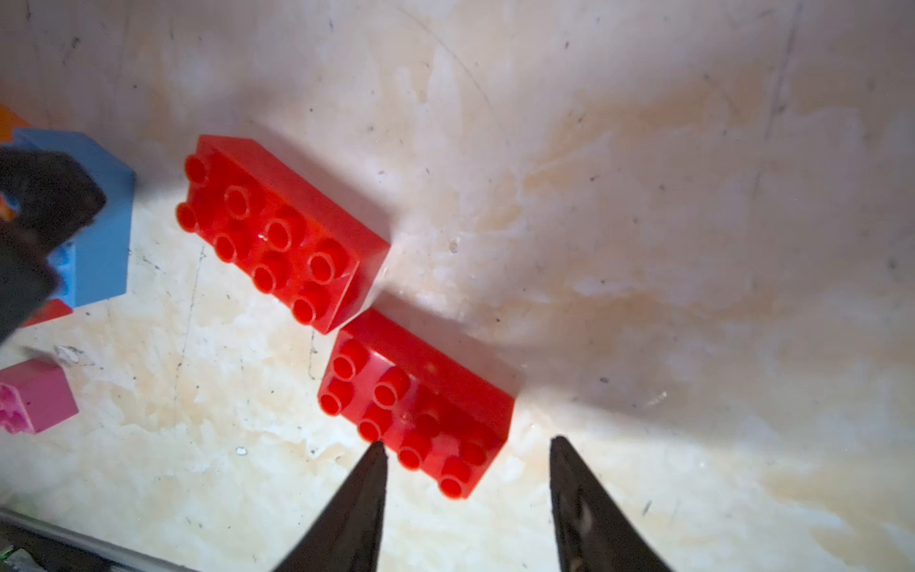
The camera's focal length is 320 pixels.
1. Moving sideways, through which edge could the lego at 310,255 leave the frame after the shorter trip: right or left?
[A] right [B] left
[B] left
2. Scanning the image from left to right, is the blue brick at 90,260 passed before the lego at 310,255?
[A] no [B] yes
[B] yes
